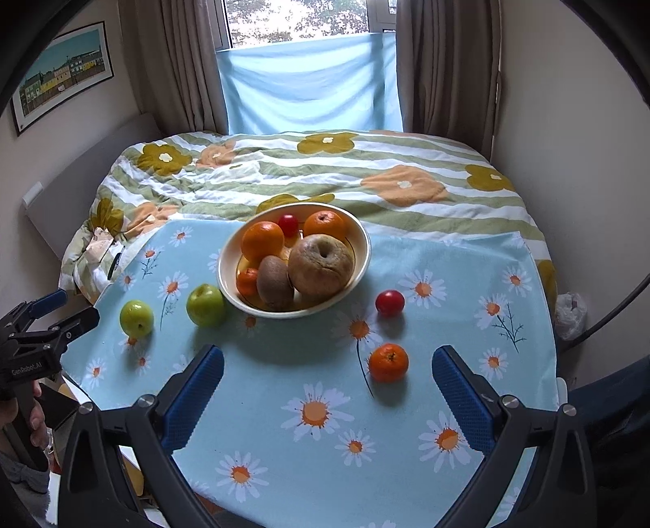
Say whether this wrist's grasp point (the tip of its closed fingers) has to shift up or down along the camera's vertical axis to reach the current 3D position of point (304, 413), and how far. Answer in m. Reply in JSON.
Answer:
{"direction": "down", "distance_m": 0.096}

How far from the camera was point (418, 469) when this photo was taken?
0.168 metres

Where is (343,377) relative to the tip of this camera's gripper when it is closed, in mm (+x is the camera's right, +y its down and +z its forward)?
(17, 64, 110)

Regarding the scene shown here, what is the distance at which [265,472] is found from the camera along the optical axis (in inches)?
7.03

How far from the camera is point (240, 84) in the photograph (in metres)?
1.167

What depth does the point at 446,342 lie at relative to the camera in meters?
0.249

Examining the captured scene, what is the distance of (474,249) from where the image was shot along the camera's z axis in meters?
0.338

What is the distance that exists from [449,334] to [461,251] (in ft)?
0.470

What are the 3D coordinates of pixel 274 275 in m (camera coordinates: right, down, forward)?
(-0.055, -0.002, 0.266)

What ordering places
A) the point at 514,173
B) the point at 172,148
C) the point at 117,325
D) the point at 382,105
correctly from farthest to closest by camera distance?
the point at 382,105
the point at 172,148
the point at 514,173
the point at 117,325

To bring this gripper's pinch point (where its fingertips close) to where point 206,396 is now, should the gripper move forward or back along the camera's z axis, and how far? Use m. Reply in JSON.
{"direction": "back", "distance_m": 0.041}

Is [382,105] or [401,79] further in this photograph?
[382,105]

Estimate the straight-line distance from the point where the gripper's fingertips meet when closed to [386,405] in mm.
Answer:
136

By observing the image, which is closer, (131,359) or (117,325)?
(131,359)

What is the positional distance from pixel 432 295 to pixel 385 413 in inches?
6.08

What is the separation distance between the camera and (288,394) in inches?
9.14

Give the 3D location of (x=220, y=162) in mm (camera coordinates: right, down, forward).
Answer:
(-519, -565, 1057)

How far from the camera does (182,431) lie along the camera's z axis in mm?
64

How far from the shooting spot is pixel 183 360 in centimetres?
26.2

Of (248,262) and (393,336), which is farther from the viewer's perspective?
(248,262)

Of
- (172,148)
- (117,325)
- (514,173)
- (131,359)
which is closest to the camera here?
(131,359)

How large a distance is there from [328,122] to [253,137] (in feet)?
1.678

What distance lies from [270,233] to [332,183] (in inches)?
22.70

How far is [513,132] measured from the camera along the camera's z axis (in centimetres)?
78.6

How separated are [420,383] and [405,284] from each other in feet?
0.418

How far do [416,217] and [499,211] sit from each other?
282 millimetres

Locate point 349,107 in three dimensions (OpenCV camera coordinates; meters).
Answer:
(0.144, -1.038, 1.257)
